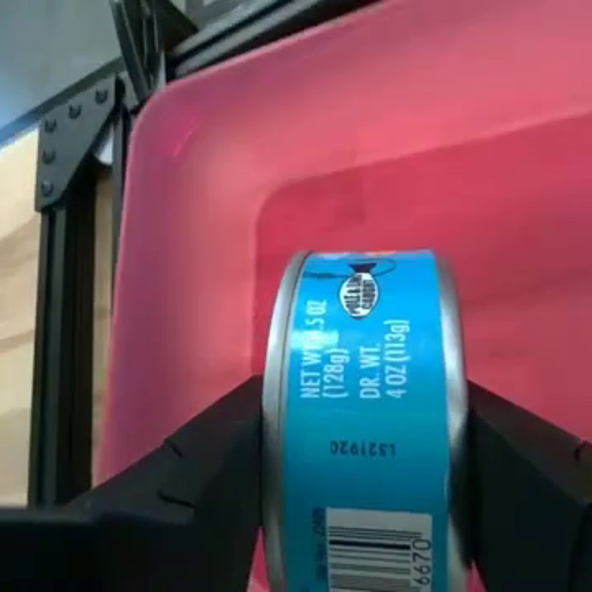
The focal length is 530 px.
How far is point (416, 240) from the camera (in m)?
0.20
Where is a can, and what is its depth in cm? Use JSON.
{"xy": [364, 446], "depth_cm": 8.4}
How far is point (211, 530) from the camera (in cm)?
6.1
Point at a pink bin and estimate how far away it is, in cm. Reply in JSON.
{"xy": [579, 142], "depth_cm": 17.9}
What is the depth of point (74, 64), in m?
1.93
